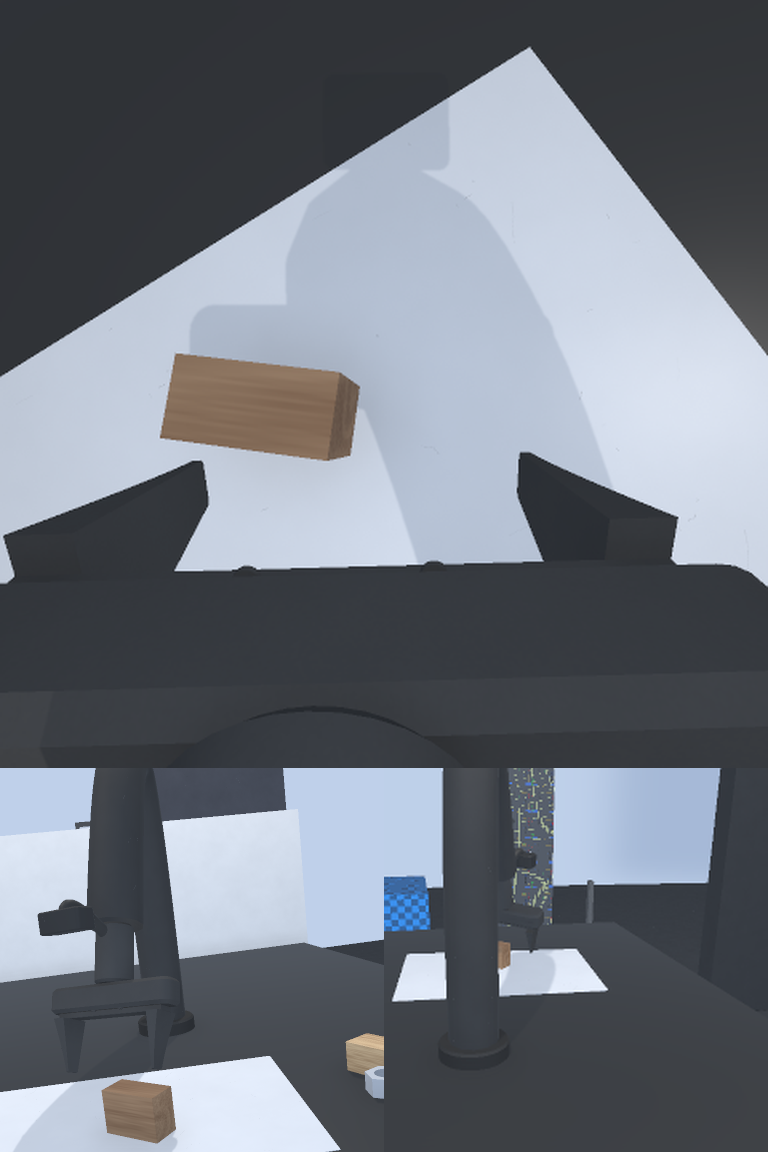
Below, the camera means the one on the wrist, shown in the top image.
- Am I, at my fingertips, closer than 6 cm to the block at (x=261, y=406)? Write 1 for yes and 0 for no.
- 1
